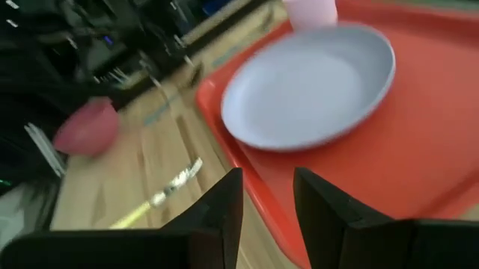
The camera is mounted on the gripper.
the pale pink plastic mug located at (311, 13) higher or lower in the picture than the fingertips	Higher
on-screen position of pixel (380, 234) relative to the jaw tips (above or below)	Below
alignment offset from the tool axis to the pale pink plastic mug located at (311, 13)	Right: 0.106 m; up: 0.105 m
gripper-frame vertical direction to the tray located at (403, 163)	Down
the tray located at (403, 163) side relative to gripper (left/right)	Right
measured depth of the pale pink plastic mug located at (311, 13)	0.416 m
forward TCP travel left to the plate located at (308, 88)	0.284 m
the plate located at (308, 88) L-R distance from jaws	Right: 0.090 m
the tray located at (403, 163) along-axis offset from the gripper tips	0.128 m
